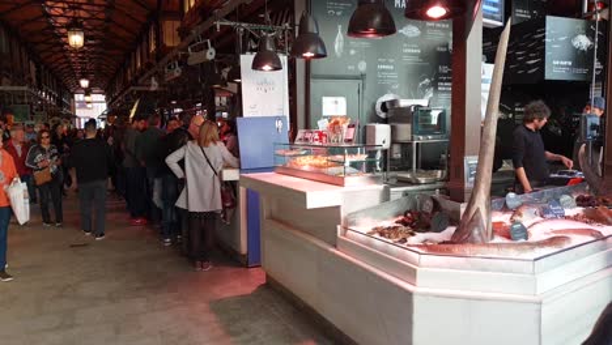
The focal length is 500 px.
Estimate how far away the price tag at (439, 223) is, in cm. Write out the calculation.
Edges: (439, 211), (439, 232)
Physical size: about 13.4 cm
Apparent size = 232 - 211 = 21 px
Distance from the camera = focal length * physical size / apparent size = 500 * 13.4 / 21 = 319.0 cm
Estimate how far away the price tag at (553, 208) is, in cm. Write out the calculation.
Edges: (542, 210), (565, 210)
Physical size: about 15.2 cm
Apparent size = 565 - 542 = 23 px
Distance from the camera = focal length * physical size / apparent size = 500 * 15.2 / 23 = 330.4 cm
